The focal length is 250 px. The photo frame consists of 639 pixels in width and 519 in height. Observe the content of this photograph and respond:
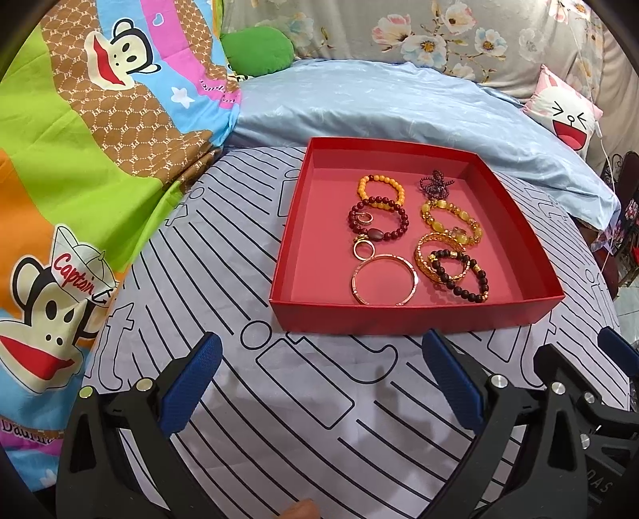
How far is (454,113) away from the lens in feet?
1.488

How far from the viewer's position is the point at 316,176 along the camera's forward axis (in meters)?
0.316

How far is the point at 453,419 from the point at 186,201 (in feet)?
1.288

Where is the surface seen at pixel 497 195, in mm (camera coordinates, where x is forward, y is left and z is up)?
(240, -220, 80)

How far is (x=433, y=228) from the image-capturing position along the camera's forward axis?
0.813 ft

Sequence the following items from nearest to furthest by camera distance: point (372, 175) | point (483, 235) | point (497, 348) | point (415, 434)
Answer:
point (415, 434)
point (497, 348)
point (483, 235)
point (372, 175)

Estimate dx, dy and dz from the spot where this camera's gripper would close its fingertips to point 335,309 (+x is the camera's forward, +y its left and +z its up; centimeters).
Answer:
(1.4, -1.0, 0.5)

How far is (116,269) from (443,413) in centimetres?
40.8

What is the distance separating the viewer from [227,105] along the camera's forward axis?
0.448 metres

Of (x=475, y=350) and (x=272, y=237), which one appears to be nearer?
(x=475, y=350)

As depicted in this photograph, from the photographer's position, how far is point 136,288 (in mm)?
212

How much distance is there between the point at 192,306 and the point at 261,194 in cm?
16.8

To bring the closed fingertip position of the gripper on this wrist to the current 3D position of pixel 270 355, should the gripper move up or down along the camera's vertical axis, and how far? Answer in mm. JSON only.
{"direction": "down", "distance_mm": 39}

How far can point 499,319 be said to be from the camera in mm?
154

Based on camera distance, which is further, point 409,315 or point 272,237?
point 272,237

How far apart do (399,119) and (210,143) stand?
1.179 feet

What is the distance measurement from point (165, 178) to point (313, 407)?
0.350 m

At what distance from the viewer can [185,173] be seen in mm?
343

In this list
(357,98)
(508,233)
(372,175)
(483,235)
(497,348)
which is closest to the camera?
(497,348)

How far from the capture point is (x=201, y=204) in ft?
0.975

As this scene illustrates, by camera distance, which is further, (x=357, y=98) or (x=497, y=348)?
(x=357, y=98)

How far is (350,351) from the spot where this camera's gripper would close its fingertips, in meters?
0.061

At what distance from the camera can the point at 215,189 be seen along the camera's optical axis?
31.8 centimetres

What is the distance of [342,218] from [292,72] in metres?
0.850

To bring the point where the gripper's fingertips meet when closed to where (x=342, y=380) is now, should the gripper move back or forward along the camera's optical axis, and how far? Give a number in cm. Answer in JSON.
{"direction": "forward", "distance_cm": 3.1}

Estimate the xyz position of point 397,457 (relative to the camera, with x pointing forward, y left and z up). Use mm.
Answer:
(121, -53, -136)

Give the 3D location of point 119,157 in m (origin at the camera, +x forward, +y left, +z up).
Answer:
(0.265, 0.315, 0.161)
